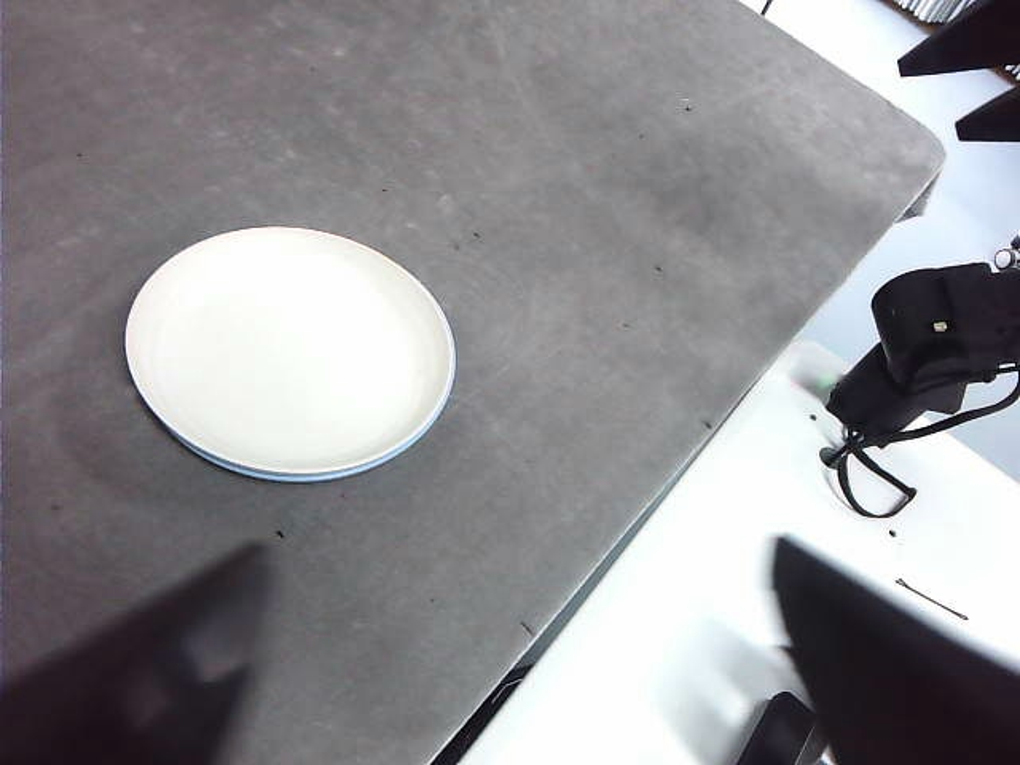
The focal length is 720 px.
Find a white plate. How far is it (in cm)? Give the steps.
Pixel: (287, 349)
Edge pixels: (130, 315), (450, 395)
Apparent size = sqrt((450 - 130)**2 + (395 - 315)**2) = 330 px
Physical size ~ 21.4 cm
Distance from the camera = focal length * physical size / apparent size = 720 * 21.4 / 330 = 46.7 cm
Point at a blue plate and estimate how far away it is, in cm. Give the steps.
Pixel: (418, 435)
Edge pixels: (125, 354), (455, 354)
Apparent size = 455 - 125 = 330 px
Physical size ~ 21.1 cm
Distance from the camera = focal length * physical size / apparent size = 720 * 21.1 / 330 = 46.0 cm
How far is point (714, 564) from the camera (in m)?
0.495
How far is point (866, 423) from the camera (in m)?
0.569
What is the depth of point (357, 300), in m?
0.532
